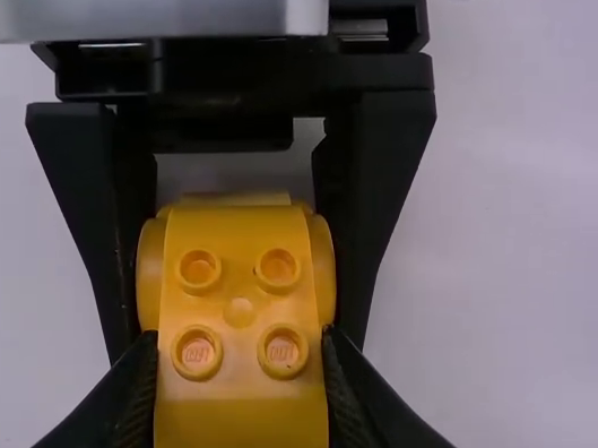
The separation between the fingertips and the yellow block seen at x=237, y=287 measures 0.015 m.
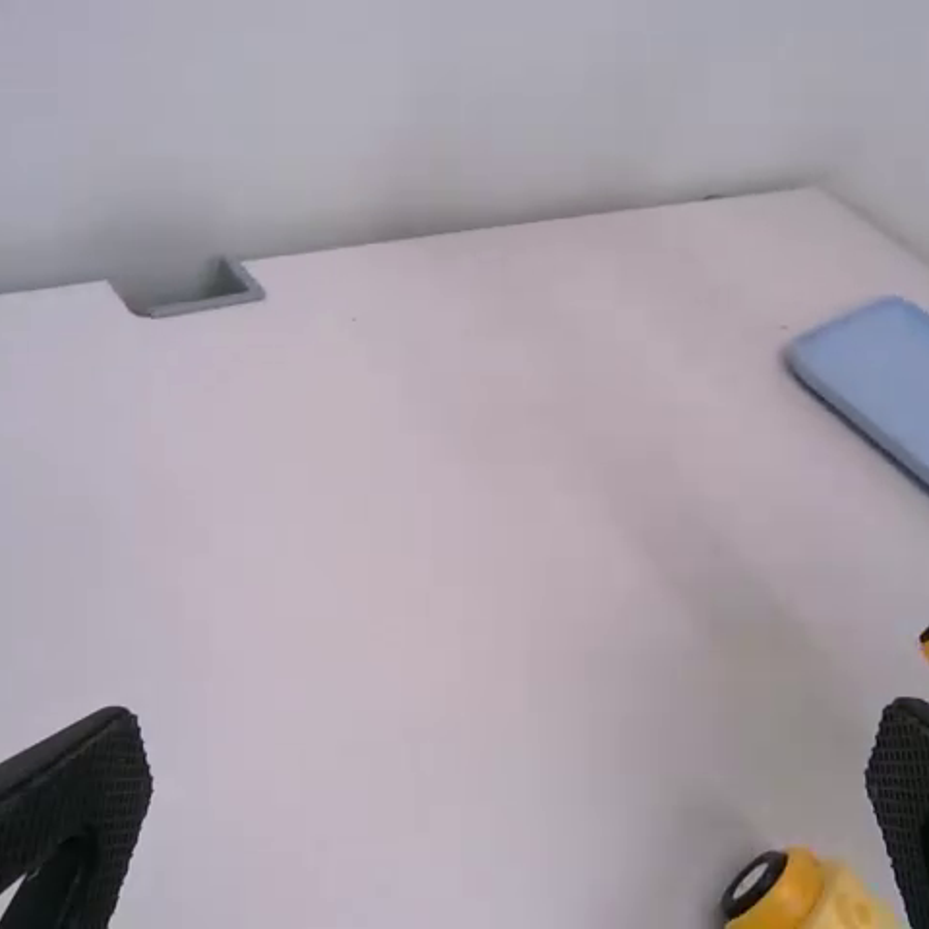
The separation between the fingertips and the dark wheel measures 0.201 m.
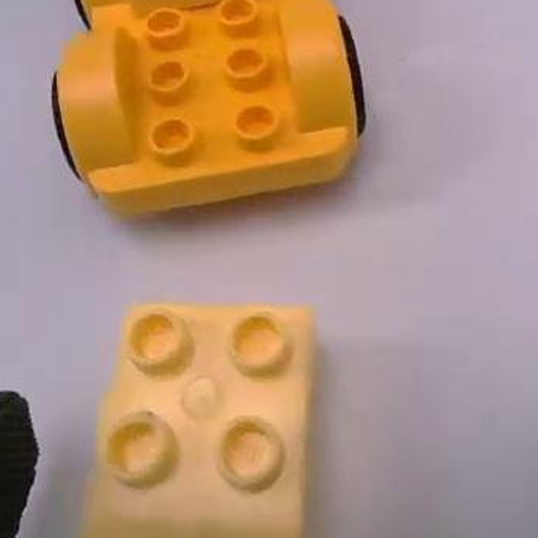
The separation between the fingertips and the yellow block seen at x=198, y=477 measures 0.021 m.
